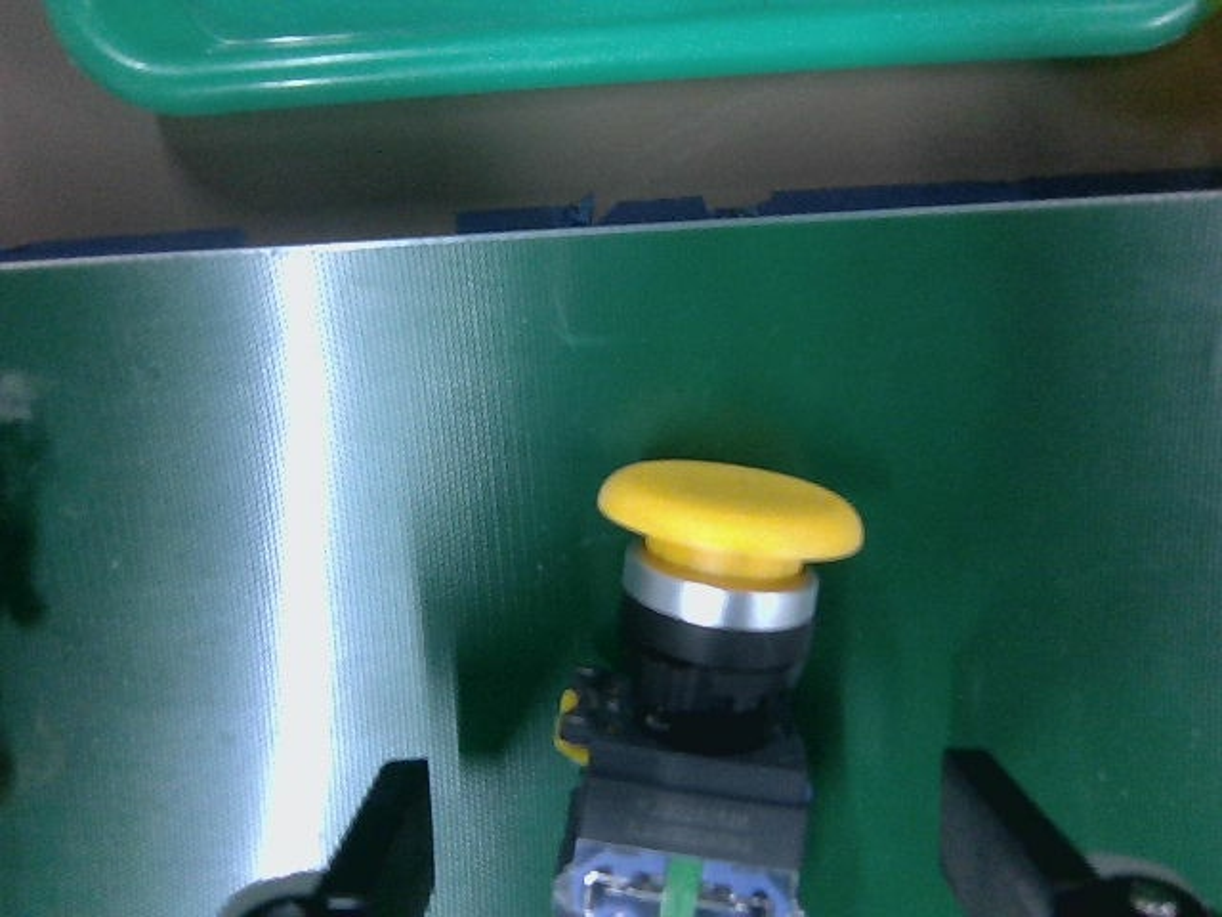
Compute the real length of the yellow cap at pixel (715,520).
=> ~0.041 m.
